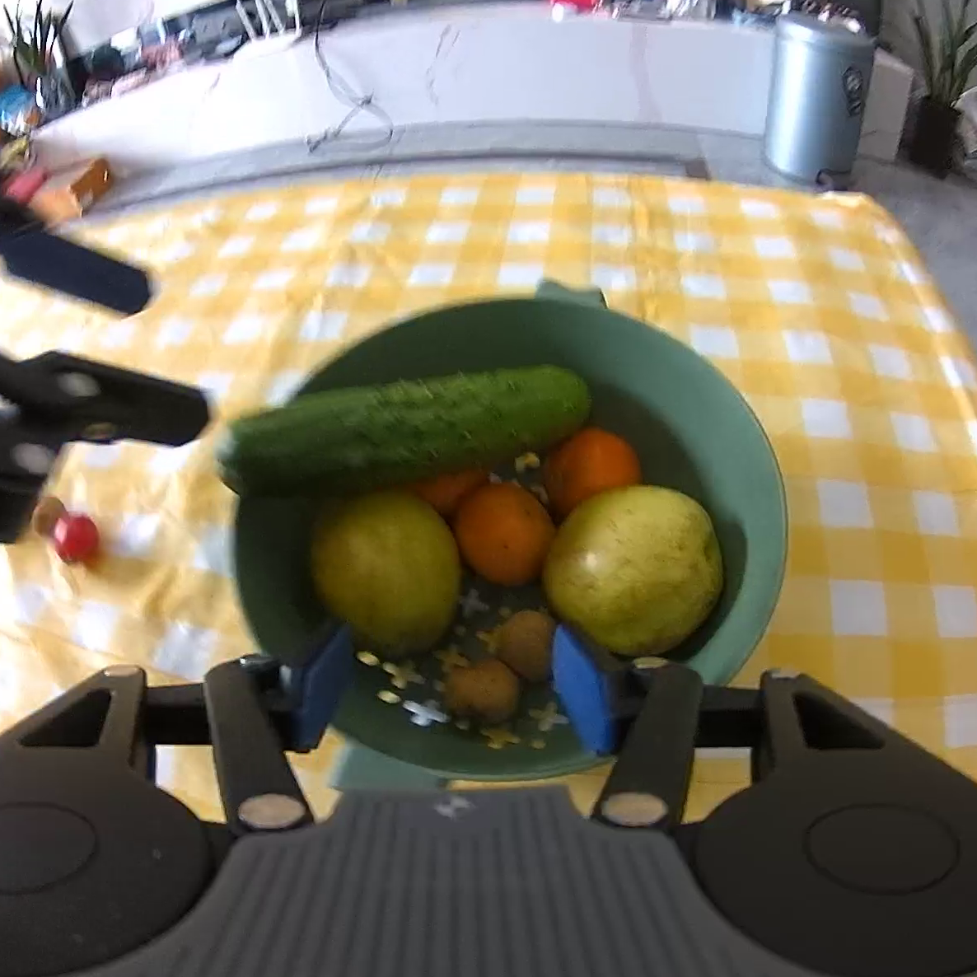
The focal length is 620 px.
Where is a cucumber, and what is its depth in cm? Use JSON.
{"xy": [406, 432], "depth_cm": 21.8}
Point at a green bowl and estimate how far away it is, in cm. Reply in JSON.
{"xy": [699, 439], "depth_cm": 24.0}
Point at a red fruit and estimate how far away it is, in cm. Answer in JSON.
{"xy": [77, 539], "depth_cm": 30.0}
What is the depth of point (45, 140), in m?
1.609
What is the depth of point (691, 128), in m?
1.379
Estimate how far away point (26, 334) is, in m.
0.479
